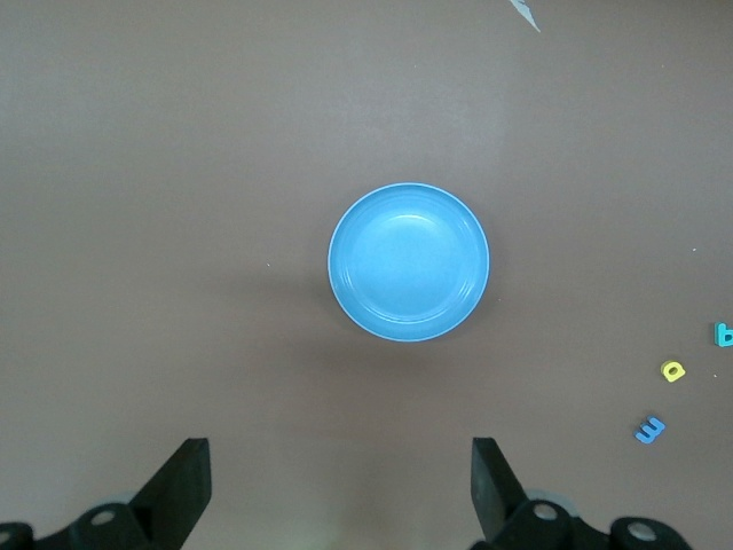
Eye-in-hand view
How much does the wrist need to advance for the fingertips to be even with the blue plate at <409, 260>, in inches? 15.8 inches.
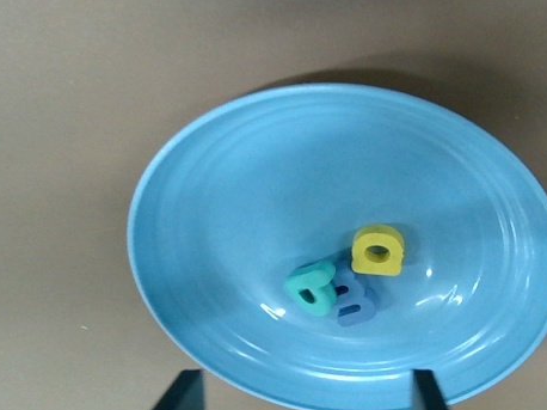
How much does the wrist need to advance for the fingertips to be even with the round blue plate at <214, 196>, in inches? 2.1 inches.
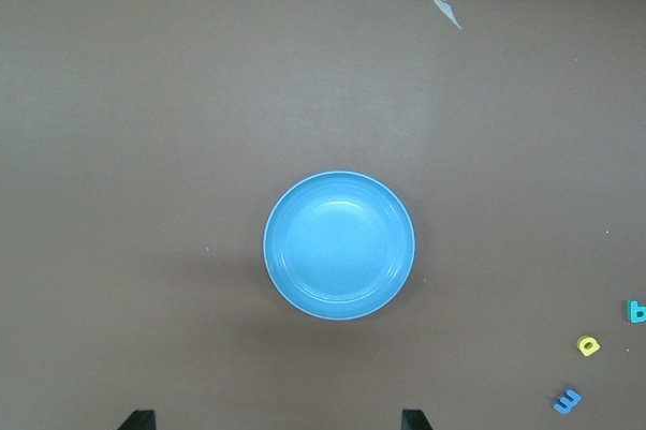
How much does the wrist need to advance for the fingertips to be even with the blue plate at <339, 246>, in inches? 15.8 inches.
